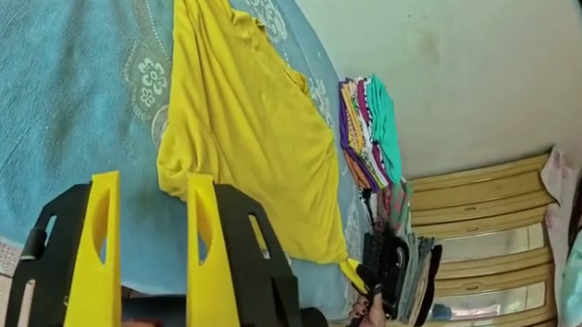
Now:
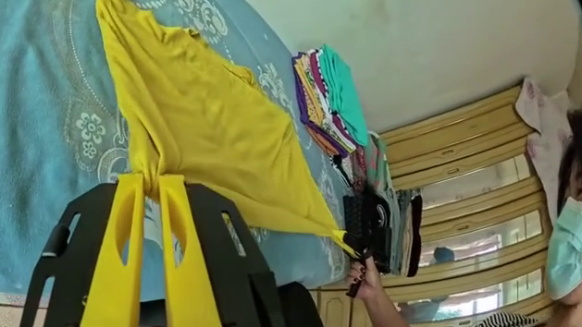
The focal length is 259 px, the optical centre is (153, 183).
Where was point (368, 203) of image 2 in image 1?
[389, 244]
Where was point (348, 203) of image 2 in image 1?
[368, 241]
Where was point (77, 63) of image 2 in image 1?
[148, 10]
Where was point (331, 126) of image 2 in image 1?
[369, 156]
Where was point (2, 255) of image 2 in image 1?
[19, 185]
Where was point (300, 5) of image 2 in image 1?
[355, 30]
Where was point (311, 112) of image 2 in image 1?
[351, 138]
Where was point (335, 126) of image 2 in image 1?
[373, 156]
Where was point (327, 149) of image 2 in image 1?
[359, 180]
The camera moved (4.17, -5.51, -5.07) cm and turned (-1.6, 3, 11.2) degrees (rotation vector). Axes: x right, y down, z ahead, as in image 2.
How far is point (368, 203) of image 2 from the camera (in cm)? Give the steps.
Match in image 1: (389, 244)
Lens distortion: too large to triangulate
Depth by eye: about 102.2 cm
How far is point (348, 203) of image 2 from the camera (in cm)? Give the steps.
Match in image 1: (368, 241)
Lens distortion: too large to triangulate
Depth by eye: about 109.1 cm
